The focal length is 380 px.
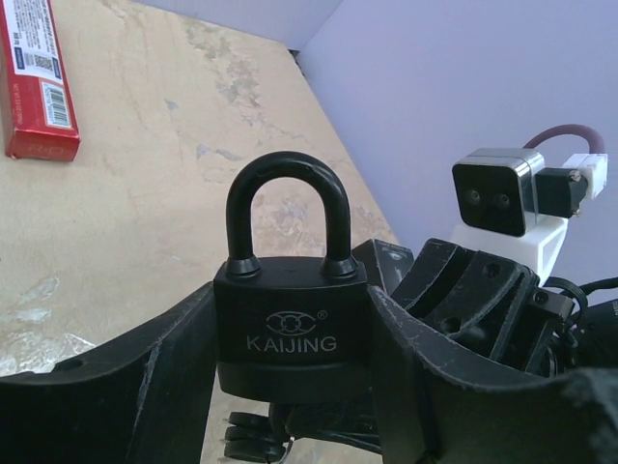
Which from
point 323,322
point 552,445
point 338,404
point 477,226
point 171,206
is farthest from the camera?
point 171,206

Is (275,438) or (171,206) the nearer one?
(275,438)

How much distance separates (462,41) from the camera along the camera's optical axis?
0.62 m

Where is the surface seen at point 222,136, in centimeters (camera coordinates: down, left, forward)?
(-13.4, 12.7, 51.5)

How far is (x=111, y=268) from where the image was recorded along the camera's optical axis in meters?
0.34

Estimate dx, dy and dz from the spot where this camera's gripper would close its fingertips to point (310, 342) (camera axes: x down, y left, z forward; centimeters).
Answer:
(1.1, -0.7, -2.4)

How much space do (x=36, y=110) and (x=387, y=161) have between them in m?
0.57

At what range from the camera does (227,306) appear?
127mm

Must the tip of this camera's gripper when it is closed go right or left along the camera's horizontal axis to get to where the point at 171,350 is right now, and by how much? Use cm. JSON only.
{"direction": "left", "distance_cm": 2.8}

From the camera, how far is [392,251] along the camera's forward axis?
1.852ft

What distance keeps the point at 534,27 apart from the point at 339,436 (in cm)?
64.8

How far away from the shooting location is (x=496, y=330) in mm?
169

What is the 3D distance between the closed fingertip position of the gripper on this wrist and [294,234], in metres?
0.38

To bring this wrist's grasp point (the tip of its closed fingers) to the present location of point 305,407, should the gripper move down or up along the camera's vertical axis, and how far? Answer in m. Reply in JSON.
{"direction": "down", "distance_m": 0.043}

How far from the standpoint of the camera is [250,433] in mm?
169

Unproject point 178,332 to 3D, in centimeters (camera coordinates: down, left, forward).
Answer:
(2.6, 3.6, 10.0)

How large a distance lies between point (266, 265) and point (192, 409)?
0.05 metres

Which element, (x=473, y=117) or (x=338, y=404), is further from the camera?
(x=473, y=117)

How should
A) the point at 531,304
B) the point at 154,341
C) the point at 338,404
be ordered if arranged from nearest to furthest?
1. the point at 154,341
2. the point at 338,404
3. the point at 531,304

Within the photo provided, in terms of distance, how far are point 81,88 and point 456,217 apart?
23.35 inches

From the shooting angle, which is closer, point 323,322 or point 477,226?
point 323,322

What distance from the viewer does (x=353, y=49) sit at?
2.430 feet

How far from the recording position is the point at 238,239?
0.13m

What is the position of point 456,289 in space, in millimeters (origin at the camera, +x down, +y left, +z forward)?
(26, -67, 180)

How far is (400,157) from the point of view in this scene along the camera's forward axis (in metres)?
0.72

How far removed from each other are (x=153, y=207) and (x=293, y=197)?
0.21 m

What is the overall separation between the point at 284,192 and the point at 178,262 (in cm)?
20.7
